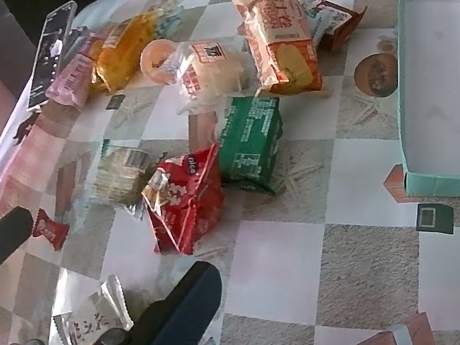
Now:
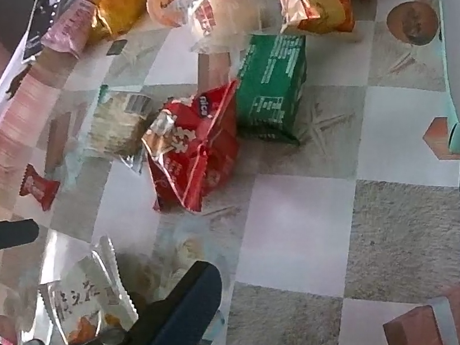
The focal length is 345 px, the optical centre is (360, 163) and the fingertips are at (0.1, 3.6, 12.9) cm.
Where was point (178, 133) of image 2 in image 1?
[172, 189]
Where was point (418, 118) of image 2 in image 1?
[379, 166]
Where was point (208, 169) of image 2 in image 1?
[197, 218]
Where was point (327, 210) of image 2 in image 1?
[300, 250]
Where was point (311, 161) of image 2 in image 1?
[286, 207]
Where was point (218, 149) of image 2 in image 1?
[206, 202]
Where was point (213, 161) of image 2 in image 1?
[202, 211]
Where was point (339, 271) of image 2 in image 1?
[311, 303]
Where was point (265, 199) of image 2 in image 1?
[248, 242]
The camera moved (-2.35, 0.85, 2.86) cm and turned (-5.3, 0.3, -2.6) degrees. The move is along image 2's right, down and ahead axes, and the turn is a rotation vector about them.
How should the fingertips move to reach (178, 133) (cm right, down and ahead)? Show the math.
In image 1: (172, 189)
Lens distortion: too large to triangulate
Depth by eye ~ 16.2 cm
Right of the camera ~ -9.5 cm
Down from the camera ~ -1.6 cm
From the fingertips = (right, down, depth) - fingertips = (-9.5, -1.6, 16.2) - (0.1, 3.6, 12.9) = (-9.6, -5.2, 3.3) cm
Between the fingers? no
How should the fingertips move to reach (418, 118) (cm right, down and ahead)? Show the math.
In image 1: (379, 166)
Lens distortion: small
Corrected for the turn = (379, 166) rotated by (5.3, -0.3, 2.6) degrees = (378, 135)
Parallax in x = 378 - 418 = -40 px
Pixels from centre = 378 - 360 = 18 px
Depth = (focal length * move right - pixels from centre * move ahead) / parallax = (345 * (-2.35) - 18 * 2.86) / (-40) = (-810.75 - 51.48) / (-40) = -862.23 / (-40) = 21.6 cm
Right of the camera = (x - centre x) * depth / focal length = (418 - 360) * 21.6 / 345 = 3.6 cm
Down from the camera = (y - centre y) * depth / focal length = (118 - 163) * 21.6 / 345 = -2.8 cm
From the fingertips = (right, down, depth) - fingertips = (3.6, -2.8, 21.6) - (0.1, 3.6, 12.9) = (3.5, -6.4, 8.7) cm
Between the fingers? no
